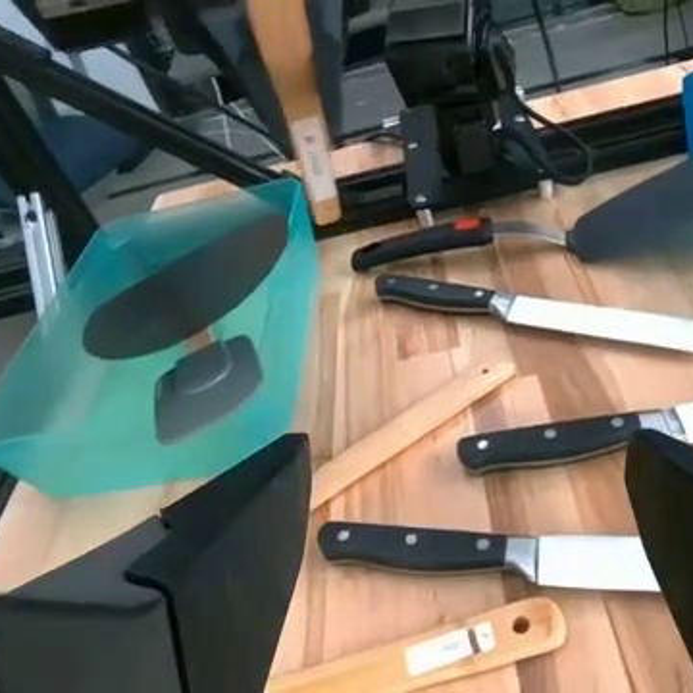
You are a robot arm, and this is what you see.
Going by the hand-eye camera, the hand must shift toward the wooden spatula at x=409, y=661 down.
Along the tool axis, the wooden spatula at x=409, y=661 sits beyond the tool tip by 0.112 m.
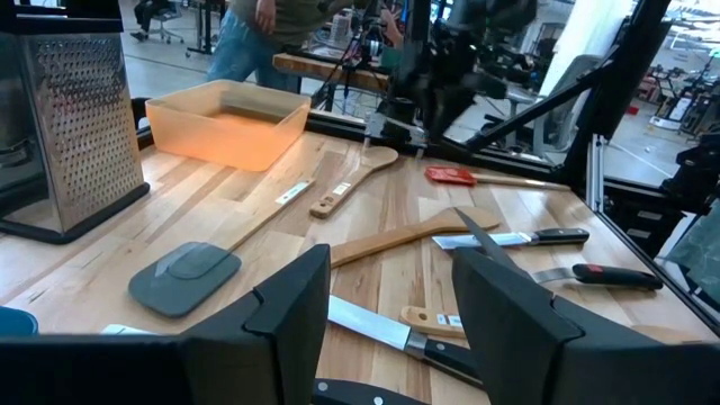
Going by the hand-eye camera, the hand must shift toward the knife at x=377, y=330 down.
Along the tool axis, the knife at x=377, y=330 sits beyond the tool tip by 0.149 m.
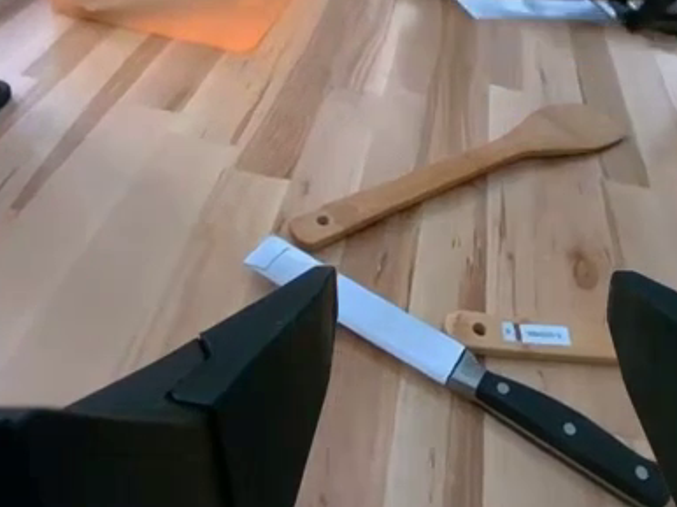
Along the tool axis, the wooden spatula sits beyond the tool tip by 0.282 m.
